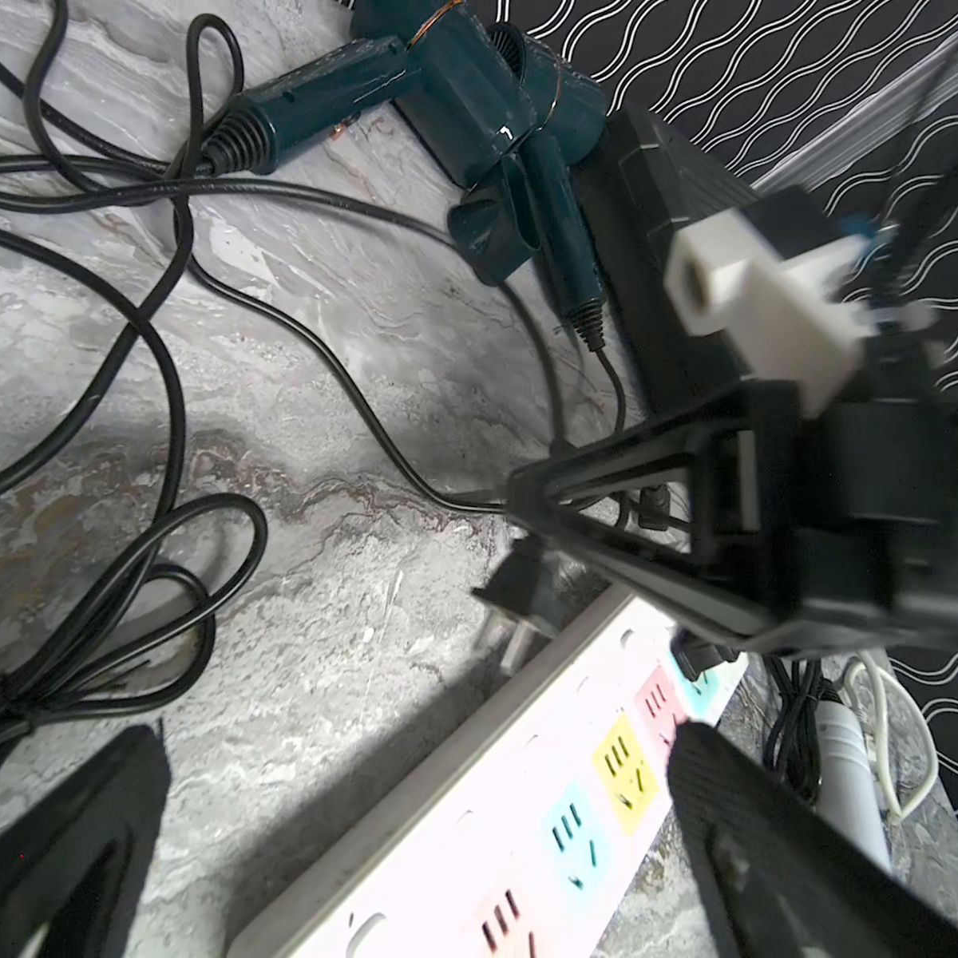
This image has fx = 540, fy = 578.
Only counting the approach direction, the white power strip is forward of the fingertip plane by 4.1 centimetres.
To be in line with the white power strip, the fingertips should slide 2.4 centimetres right.
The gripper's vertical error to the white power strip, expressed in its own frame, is 10.6 centimetres down.
